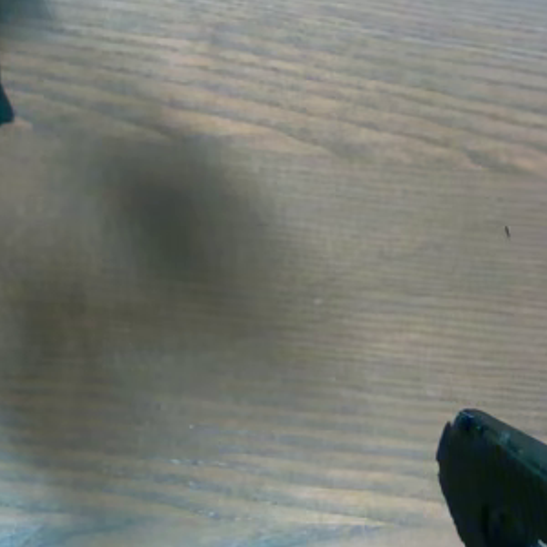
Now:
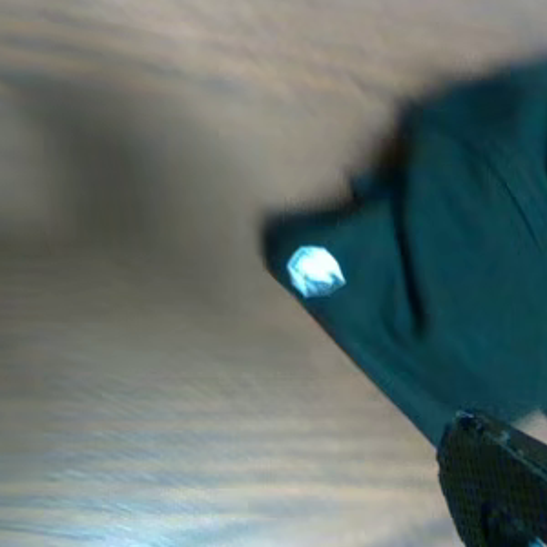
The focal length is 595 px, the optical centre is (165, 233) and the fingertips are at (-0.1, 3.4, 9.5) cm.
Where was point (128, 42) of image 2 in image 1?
[271, 111]
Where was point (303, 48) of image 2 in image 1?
[421, 124]
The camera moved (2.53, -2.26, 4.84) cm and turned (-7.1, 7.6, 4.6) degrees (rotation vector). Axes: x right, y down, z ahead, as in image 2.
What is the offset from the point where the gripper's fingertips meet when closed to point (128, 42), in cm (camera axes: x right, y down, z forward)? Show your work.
Same point in image 1: (271, 111)
Lens distortion: small
Without the rotation = (271, 111) rotated by (7.1, -7.6, -4.6) degrees = (180, 29)
Disparity in x = 180 - 128 = 52 px
Pixels from centre = 180 - 165 = 15 px
Depth = (focal length * move right - pixels from centre * move ahead) / disparity = (595 * 2.53 - 15 * 4.84) / 52 = (1505.35 - 72.6) / 52 = 1432.75 / 52 = 27.6 cm
Right of the camera = (x - centre x) * depth / focal length = (128 - 165) * 27.6 / 595 = -1.7 cm
Down from the camera = (y - centre y) * depth / focal length = (42 - 233) * 27.6 / 595 = -8.9 cm
From the fingertips = (right, down, depth) - fingertips = (-1.7, -8.9, 27.6) - (-0.1, 3.4, 9.5) = (-1.6, -12.3, 18.1) cm
Would the fingertips close on that exact spot? no
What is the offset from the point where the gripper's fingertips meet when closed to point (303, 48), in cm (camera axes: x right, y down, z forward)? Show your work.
Same point in image 1: (421, 124)
Lens distortion: small, but the shift is too small to rely on once the turn is undone
Estimated depth: about 29.3 cm
Right of the camera = (x - centre x) * depth / focal length = (303 - 165) * 29.3 / 595 = 6.8 cm
Down from the camera = (y - centre y) * depth / focal length = (48 - 233) * 29.3 / 595 = -9.1 cm
From the fingertips = (right, down, depth) - fingertips = (6.8, -9.1, 29.3) - (-0.1, 3.4, 9.5) = (6.9, -12.5, 19.8) cm
Would the fingertips close on that exact spot? no
